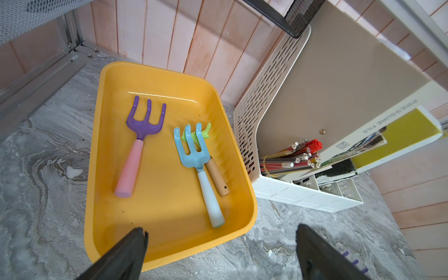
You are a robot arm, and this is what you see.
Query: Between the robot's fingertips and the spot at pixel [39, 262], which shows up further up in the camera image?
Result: The robot's fingertips.
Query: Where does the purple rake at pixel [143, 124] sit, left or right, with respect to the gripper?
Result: Left.
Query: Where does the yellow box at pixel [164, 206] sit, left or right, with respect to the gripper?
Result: Left.
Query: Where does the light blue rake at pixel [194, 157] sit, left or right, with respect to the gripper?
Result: Left.
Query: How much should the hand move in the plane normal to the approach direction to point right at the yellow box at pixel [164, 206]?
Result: Left 0.098 m; down 0.132 m.
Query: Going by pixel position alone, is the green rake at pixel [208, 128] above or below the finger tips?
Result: Above.
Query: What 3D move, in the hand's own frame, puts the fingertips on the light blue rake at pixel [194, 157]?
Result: Left 0.056 m; down 0.091 m; forward 0.226 m.
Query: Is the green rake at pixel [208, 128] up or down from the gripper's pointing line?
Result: Down.
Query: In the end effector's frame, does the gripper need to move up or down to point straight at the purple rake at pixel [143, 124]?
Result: Down.
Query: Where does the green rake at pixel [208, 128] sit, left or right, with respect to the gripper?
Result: Left.
